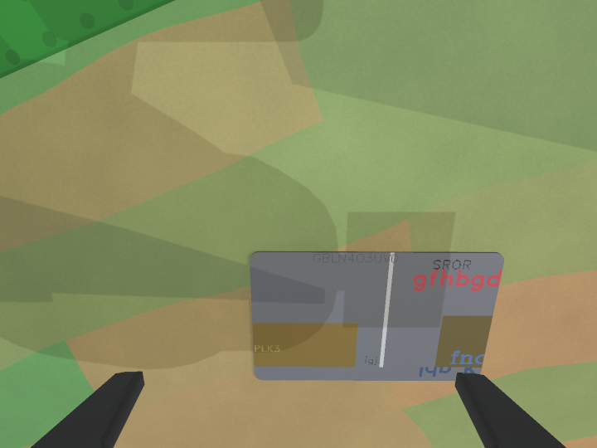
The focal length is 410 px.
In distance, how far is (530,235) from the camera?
0.444ft

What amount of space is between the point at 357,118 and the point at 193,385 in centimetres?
11.6

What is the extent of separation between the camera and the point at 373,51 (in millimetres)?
115

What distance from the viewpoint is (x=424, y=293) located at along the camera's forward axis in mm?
142

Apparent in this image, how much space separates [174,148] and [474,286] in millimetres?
110

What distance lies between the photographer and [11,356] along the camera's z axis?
15.2 centimetres

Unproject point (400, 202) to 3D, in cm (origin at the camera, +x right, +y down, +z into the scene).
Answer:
(3.3, -0.7, 13.1)

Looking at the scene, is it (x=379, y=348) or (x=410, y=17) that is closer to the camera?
(x=410, y=17)

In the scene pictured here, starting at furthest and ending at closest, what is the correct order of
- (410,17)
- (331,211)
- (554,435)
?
(554,435) → (331,211) → (410,17)

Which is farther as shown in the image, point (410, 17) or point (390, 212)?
point (390, 212)

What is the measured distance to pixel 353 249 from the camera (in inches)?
5.39

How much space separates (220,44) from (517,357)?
15.0 cm

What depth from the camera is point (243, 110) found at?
120 mm

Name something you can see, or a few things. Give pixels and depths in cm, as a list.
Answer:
- card (371, 314): 14.5 cm

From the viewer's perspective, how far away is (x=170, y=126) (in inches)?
4.80

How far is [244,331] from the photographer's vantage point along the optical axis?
14.9 centimetres

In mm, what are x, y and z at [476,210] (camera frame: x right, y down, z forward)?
(58, -4, 132)
